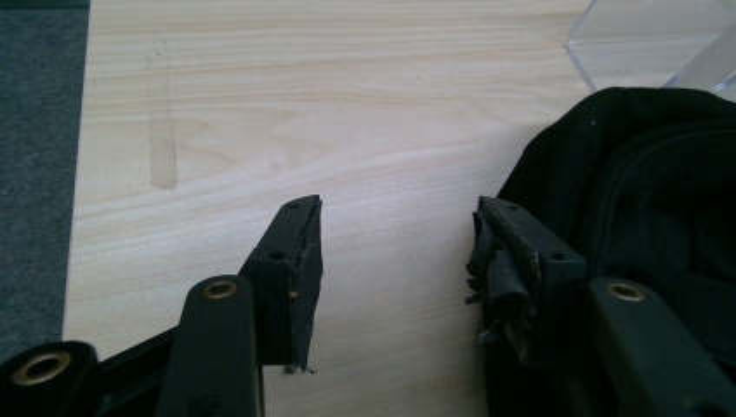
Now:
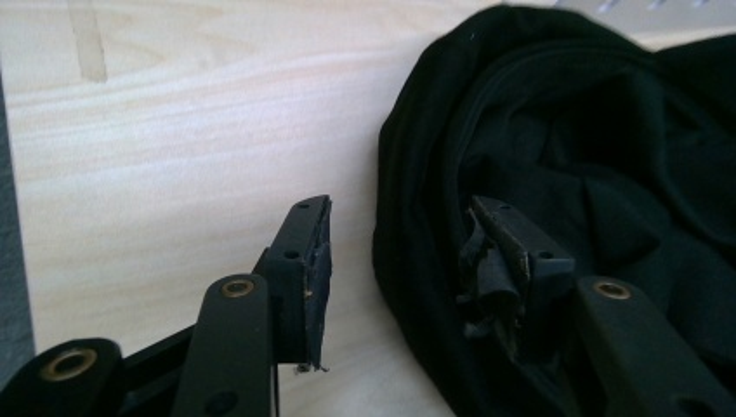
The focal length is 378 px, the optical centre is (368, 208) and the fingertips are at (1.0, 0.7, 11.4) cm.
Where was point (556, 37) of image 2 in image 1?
[682, 120]
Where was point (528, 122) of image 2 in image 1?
[662, 221]
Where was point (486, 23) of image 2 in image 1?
[604, 108]
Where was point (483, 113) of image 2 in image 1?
[615, 210]
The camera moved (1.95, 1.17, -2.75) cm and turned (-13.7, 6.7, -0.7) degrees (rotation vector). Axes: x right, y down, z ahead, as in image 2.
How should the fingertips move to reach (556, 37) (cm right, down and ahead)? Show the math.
Match in image 1: (682, 120)
Lens distortion: small
With the camera's turn undone = (682, 120) rotated by (13.7, -6.7, 0.7) degrees = (637, 34)
Parallax in x = 637 - 556 = 81 px
Pixels from centre = 637 - 368 = 269 px
Depth = (focal length * move right - pixels from centre * move ahead) / parallax = (378 * 1.95 - 269 * (-2.75)) / 81 = (737.1 - (-739.75)) / 81 = 1476.85 / 81 = 18.2 cm
Right of the camera: about 9.1 cm
Down from the camera: about -8.4 cm
From the fingertips = (right, down, depth) - fingertips = (9.1, -8.4, 18.2) - (1.0, 0.7, 11.4) = (8.1, -9.1, 6.8) cm
Between the fingers? no
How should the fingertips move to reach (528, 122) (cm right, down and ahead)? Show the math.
Match in image 1: (662, 221)
Lens distortion: small
With the camera's turn undone = (662, 221) rotated by (13.7, -6.7, 0.7) degrees = (602, 135)
Parallax in x = 602 - 528 = 74 px
Pixels from centre = 602 - 368 = 234 px
Depth = (focal length * move right - pixels from centre * move ahead) / parallax = (378 * 1.95 - 234 * (-2.75)) / 74 = (737.1 - (-643.5)) / 74 = 1380.6 / 74 = 18.7 cm
Right of the camera = (x - centre x) * depth / focal length = (528 - 368) * 18.7 / 378 = 7.9 cm
Down from the camera = (y - centre y) * depth / focal length = (122 - 208) * 18.7 / 378 = -4.3 cm
From the fingertips = (right, down, depth) - fingertips = (7.9, -4.3, 18.7) - (1.0, 0.7, 11.4) = (6.9, -5.0, 7.3) cm
Between the fingers? no
